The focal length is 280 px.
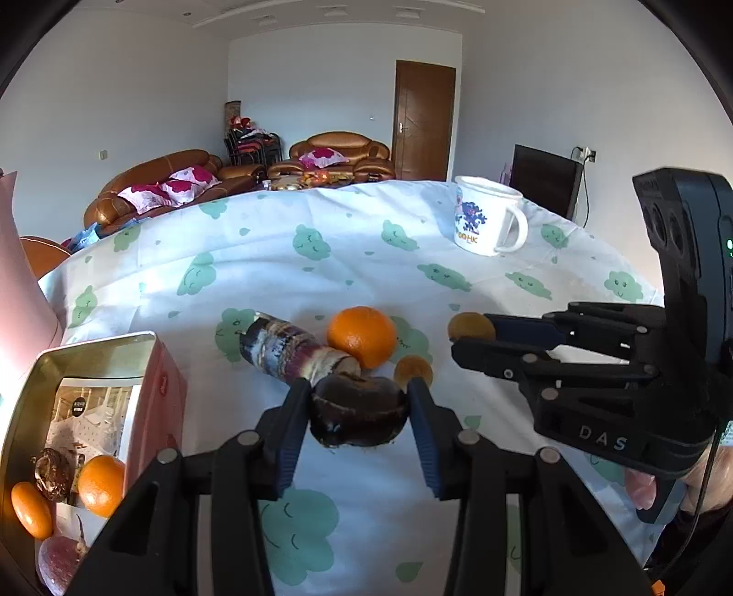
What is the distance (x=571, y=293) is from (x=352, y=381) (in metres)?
0.334

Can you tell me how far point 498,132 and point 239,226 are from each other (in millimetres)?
3055

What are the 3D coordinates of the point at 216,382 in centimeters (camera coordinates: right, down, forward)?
(-10.1, 4.9, 17.5)

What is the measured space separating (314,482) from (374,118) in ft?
14.198

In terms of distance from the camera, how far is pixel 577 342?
128mm

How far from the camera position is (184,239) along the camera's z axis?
29.3 cm

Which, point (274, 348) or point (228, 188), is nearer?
point (274, 348)

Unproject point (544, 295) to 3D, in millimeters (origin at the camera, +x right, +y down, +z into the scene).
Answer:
(222, -21, 282)

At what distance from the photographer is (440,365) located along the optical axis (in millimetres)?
197

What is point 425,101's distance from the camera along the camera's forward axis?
123.52 inches

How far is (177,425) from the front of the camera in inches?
5.44

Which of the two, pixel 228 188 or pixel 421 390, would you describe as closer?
pixel 421 390

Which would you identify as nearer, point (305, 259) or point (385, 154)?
point (305, 259)

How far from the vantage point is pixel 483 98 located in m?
2.352

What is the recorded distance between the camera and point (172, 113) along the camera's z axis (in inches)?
83.25

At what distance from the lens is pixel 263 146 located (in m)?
3.190

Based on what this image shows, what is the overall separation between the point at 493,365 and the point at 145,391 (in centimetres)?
18.1
